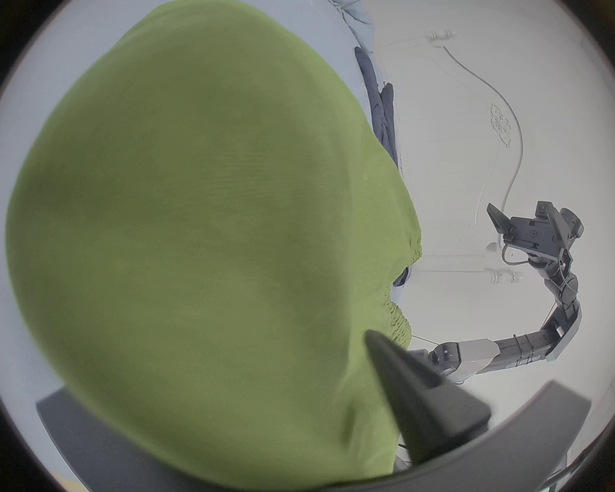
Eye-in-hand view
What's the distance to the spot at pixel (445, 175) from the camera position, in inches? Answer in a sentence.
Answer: The distance from the camera to the spot at pixel (445, 175) is 23.8 inches.
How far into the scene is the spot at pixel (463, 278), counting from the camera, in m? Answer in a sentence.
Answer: The z-distance from the camera to the spot at pixel (463, 278) is 0.603 meters.
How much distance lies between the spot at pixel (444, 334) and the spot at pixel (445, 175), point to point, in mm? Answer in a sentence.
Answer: The spot at pixel (444, 334) and the spot at pixel (445, 175) sit about 767 millimeters from each other.
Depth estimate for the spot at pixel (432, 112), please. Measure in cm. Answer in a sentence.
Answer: The distance between the lens and the spot at pixel (432, 112) is 58.1 centimeters.
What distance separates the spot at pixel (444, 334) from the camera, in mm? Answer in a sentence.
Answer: The estimated depth of the spot at pixel (444, 334) from the camera is 654 millimeters.
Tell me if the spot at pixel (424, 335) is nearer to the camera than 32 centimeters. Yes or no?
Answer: no
